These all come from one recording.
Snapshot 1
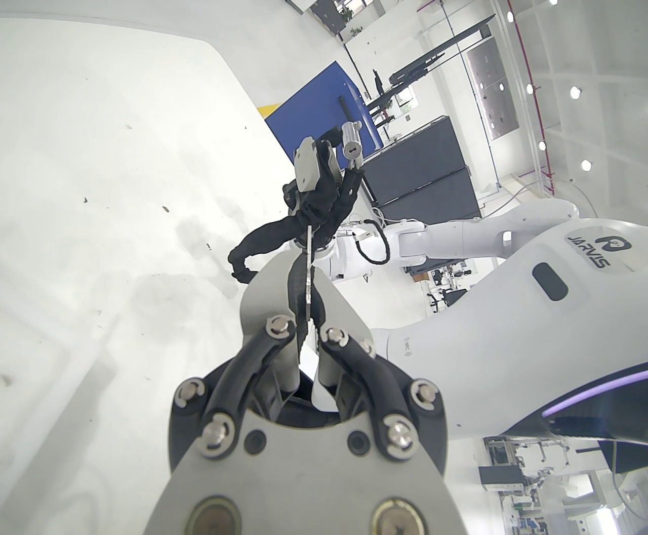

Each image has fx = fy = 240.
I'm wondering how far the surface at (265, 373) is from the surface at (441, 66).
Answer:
6254 mm
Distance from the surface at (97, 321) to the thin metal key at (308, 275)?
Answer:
252 mm
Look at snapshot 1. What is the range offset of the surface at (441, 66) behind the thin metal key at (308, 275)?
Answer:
4170 mm
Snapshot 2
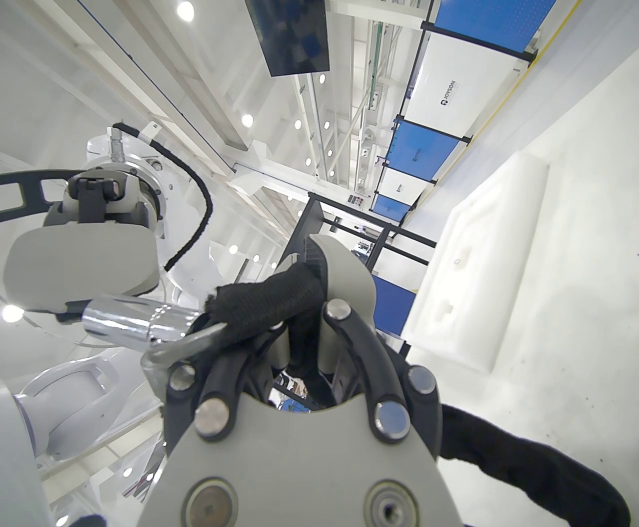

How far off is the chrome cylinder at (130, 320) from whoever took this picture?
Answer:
93 mm
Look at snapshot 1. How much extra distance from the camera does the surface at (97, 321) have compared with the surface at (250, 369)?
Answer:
164 mm
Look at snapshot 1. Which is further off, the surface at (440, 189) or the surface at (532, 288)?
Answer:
the surface at (440, 189)
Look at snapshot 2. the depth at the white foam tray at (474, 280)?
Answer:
295 mm
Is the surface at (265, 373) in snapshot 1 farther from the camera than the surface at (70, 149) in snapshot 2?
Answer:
no
